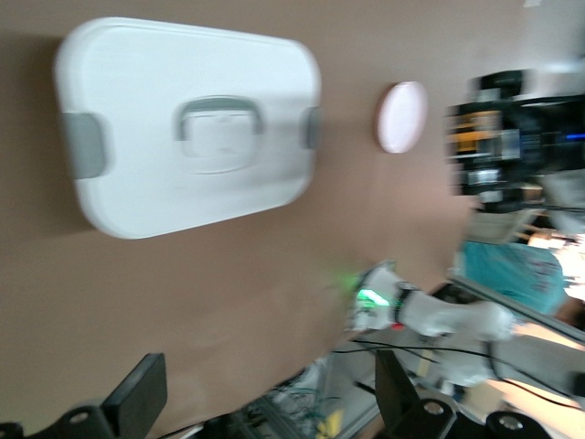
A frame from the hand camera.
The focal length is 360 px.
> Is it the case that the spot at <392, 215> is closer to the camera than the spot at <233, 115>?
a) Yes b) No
b
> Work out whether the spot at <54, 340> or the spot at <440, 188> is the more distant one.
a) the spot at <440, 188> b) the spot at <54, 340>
a
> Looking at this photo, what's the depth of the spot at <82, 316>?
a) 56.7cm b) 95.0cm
a
